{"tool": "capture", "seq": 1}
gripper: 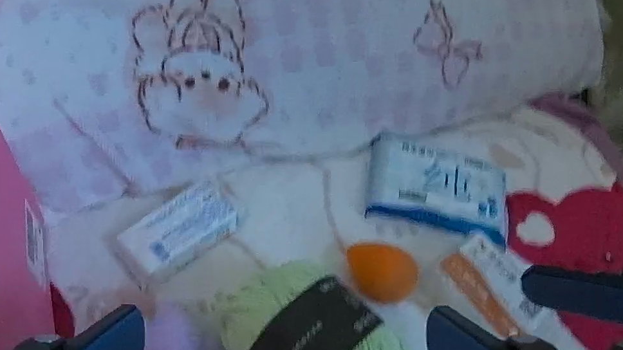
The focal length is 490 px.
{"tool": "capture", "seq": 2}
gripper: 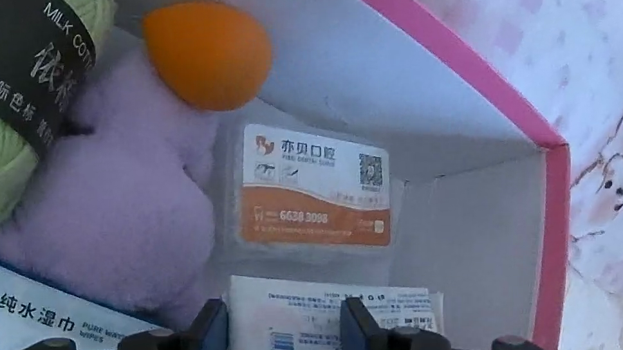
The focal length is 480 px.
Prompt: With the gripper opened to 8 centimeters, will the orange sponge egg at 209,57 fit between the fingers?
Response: yes

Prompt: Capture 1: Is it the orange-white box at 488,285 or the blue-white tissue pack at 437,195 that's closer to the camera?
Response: orange-white box

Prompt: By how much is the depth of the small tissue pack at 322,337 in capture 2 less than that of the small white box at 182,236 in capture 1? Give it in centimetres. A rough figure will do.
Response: 18

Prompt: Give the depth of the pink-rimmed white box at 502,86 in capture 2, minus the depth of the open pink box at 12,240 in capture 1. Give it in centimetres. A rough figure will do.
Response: -7

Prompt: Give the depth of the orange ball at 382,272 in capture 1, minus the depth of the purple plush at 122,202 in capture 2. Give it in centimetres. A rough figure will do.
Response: 15

